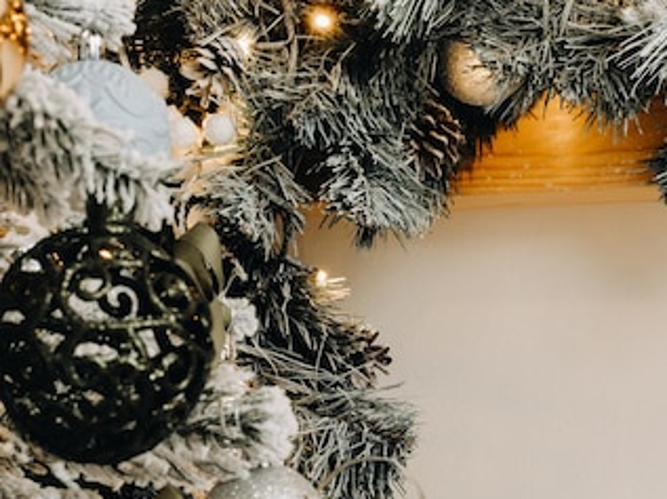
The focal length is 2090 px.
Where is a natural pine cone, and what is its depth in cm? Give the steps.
Pixel: (438, 142)
Edge pixels: (434, 100), (440, 182)
Apparent size = √((440 − 434)² + (182 − 100)²) = 82 px
True size ≈ 6.0 cm
Distance = focal length × true size / apparent size = 2090 × 6.0 / 82 = 152.9 cm
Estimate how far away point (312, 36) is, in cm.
148.0
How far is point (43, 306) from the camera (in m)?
1.018
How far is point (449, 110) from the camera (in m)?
1.549
